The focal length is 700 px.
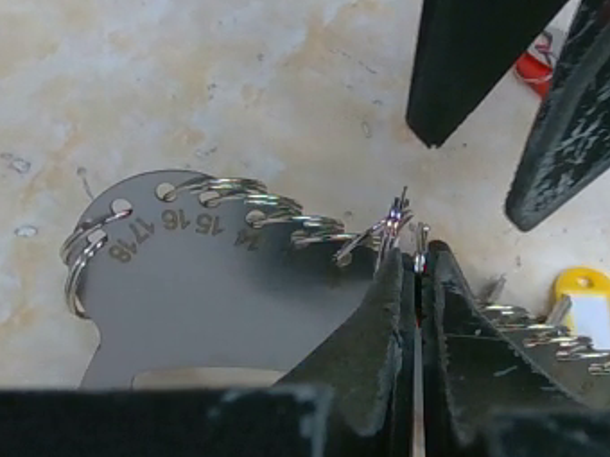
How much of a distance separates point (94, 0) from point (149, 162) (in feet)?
0.243

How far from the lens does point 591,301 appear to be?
0.744ft

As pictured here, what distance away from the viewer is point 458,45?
0.525ft

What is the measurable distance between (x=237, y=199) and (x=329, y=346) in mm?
59

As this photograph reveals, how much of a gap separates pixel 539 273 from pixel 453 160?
0.051 metres

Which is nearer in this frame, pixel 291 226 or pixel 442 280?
pixel 442 280

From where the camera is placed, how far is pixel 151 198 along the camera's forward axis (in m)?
0.149

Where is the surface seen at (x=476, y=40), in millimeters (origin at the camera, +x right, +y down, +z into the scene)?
(41, -45, 160)

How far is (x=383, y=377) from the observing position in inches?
3.30

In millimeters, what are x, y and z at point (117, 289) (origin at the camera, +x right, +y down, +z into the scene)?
(-37, 12, 149)

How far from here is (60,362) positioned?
216 mm

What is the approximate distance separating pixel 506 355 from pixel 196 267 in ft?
0.255

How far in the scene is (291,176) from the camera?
24.4 cm

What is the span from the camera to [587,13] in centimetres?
12.1

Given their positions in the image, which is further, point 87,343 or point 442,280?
point 87,343

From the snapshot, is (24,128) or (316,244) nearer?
(316,244)

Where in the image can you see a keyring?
[221, 269]

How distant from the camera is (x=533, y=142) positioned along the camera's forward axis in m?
0.140
